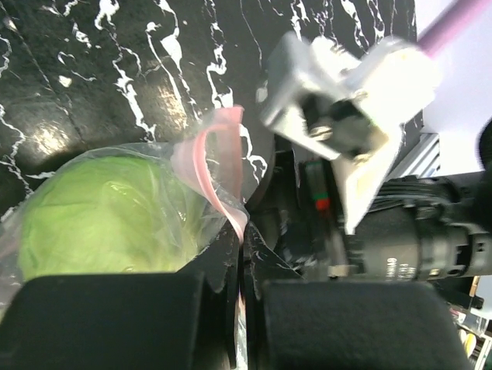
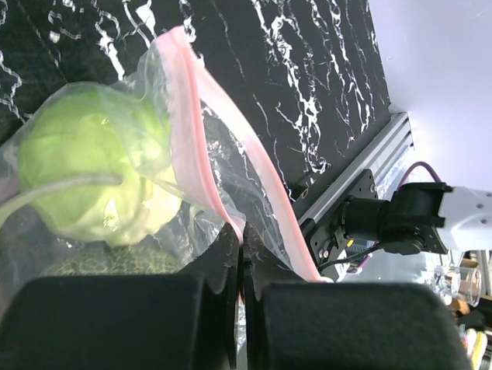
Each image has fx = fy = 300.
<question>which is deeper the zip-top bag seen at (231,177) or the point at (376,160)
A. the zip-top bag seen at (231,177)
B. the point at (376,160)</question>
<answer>B.</answer>
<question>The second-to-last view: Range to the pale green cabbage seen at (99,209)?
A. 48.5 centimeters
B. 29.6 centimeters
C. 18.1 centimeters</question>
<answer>C.</answer>
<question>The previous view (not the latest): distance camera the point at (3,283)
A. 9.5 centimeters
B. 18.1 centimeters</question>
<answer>B.</answer>
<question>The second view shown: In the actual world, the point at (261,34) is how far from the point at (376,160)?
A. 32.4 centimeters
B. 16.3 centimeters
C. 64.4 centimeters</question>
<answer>A.</answer>
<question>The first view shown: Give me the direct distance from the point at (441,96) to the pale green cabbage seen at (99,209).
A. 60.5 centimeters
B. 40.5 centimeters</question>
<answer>A.</answer>
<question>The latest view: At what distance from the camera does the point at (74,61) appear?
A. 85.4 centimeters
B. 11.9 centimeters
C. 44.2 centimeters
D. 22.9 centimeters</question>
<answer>D.</answer>
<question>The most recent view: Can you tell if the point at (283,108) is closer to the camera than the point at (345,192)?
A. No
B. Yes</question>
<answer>B.</answer>
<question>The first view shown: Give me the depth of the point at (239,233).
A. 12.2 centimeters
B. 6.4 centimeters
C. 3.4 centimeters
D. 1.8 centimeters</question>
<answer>A.</answer>
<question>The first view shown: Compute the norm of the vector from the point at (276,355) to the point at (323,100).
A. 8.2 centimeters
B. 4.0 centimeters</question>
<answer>A.</answer>
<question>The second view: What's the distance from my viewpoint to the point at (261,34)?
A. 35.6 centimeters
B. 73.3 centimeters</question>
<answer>A.</answer>
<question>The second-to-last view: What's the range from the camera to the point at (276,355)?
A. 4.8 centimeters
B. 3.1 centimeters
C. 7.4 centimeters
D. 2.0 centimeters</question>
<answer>B.</answer>
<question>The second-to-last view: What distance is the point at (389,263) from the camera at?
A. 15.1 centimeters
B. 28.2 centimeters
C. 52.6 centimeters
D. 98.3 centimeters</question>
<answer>A.</answer>
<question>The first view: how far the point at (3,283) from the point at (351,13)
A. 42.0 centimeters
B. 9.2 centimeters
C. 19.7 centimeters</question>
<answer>A.</answer>
